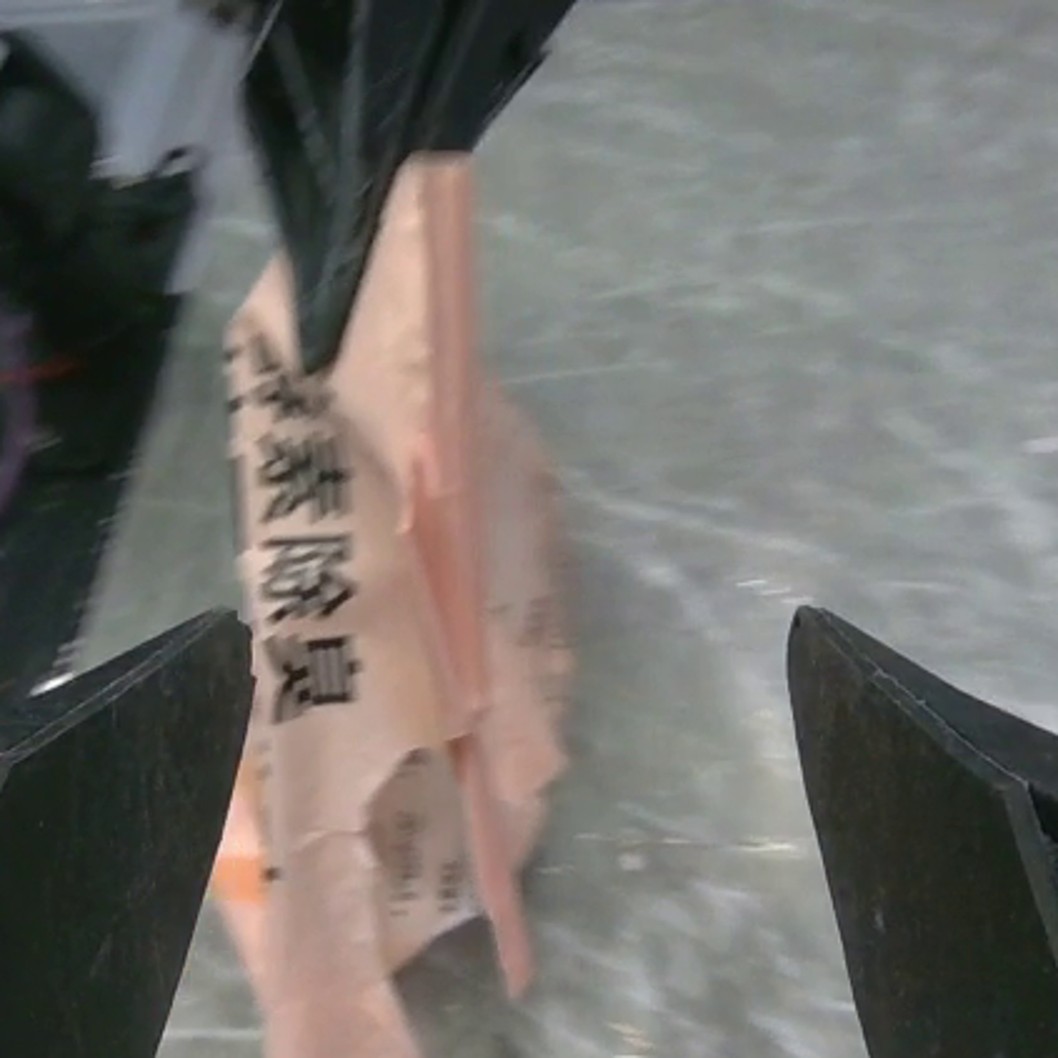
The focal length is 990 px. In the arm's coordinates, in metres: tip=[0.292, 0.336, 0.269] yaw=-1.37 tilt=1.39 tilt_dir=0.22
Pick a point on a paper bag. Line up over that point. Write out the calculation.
Paper bag: pixel (351, 483)
Spot straight below the gripper: (613, 894)
Gap right in the image: about -0.054 m
Gap up in the image: about 0.074 m
Image right, in the arm's axes = (cos(yaw), sin(yaw)) = (cos(-1.37), sin(-1.37)) = (0.199, -0.980)
Image up, in the arm's axes = (-sin(yaw), cos(yaw)) = (0.980, 0.199)
Move = gap right * image right + gap up * image up = -0.054 * (0.199, -0.980) + 0.074 * (0.980, 0.199) = (0.062, 0.068) m
Goal = tip + move = (0.292, 0.336) + (0.062, 0.068) = (0.354, 0.404) m
Distance to move = sqrt(0.062^2 + 0.068^2) = 0.092 m
Lined up before the move (within 0.02 m)? 0.092 >= 0.02, so no
